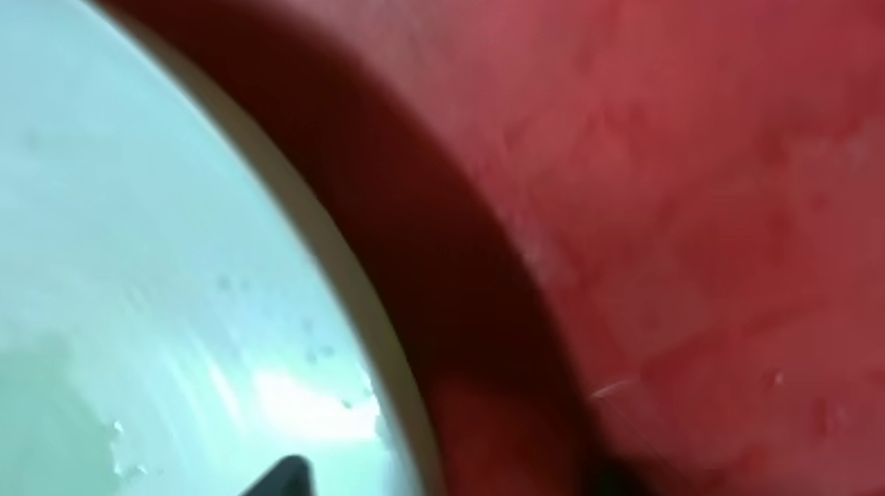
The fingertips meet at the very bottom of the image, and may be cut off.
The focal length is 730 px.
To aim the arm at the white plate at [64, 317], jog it 6.0 cm left and 1.2 cm up.
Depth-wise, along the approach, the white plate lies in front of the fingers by 2.3 cm.
